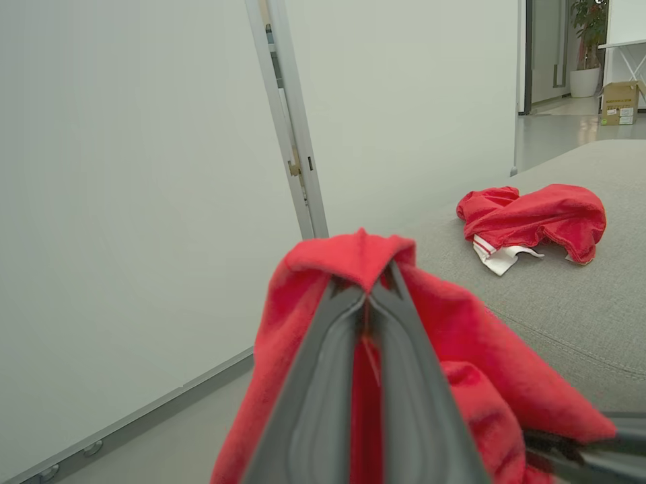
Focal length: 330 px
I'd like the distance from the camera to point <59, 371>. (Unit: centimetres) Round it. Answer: 65 centimetres.
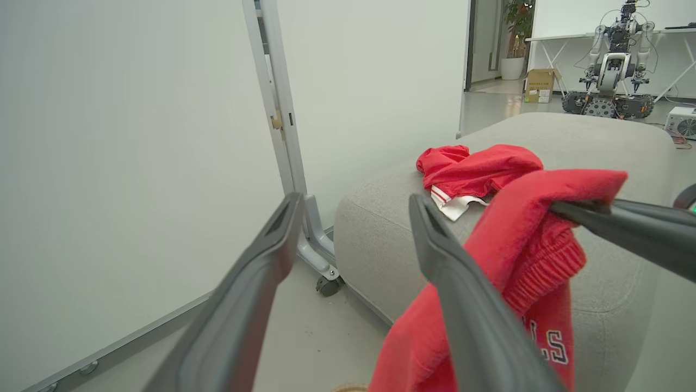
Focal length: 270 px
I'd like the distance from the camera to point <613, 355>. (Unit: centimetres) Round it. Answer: 29 centimetres.
